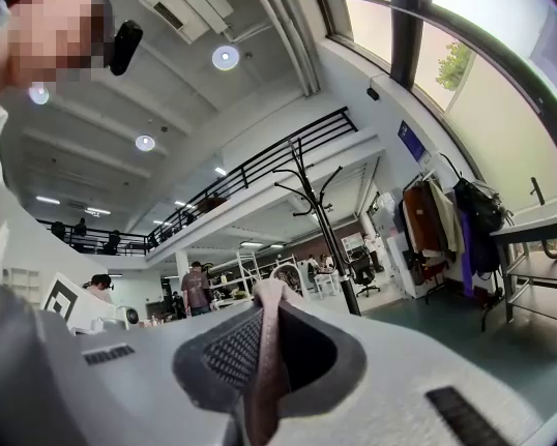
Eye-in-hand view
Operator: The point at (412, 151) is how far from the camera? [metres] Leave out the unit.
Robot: 1.46
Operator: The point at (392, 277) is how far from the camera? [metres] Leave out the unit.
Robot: 3.64
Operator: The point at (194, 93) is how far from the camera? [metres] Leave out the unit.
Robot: 3.20
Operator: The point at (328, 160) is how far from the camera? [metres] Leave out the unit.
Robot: 2.51
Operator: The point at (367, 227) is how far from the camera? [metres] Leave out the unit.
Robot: 5.32
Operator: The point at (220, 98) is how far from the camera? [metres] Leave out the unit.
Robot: 3.59
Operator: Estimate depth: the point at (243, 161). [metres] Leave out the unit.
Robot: 3.63
